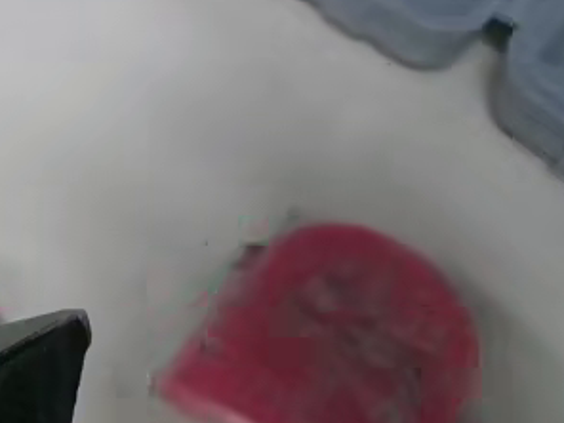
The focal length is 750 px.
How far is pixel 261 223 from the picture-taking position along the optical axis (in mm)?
185

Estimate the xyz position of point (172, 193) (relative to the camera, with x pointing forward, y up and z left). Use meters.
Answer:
(0.186, 0.004, 0.027)

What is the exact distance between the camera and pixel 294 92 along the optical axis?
0.20 meters

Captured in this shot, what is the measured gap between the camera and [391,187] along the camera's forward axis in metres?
0.19

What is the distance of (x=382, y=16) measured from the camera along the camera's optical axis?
0.667 feet

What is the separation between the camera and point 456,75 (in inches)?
8.39

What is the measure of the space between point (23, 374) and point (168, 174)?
115 mm

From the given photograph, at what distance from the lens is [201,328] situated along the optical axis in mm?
159

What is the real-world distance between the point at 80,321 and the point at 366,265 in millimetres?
81

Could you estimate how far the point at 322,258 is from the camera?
16.4 cm

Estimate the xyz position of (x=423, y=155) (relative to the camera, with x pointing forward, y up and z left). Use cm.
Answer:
(20.0, 1.5, -3.8)

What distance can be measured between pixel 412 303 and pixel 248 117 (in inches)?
2.70

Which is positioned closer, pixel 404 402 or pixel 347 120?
pixel 404 402

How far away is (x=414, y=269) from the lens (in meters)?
0.17

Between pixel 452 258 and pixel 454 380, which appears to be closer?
pixel 454 380

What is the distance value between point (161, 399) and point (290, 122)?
0.08m

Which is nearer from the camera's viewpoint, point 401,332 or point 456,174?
point 401,332

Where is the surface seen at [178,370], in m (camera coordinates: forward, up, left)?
(0.153, -0.033, 0.021)

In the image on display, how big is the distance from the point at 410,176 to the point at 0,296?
10.5cm

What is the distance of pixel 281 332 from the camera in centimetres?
15.6
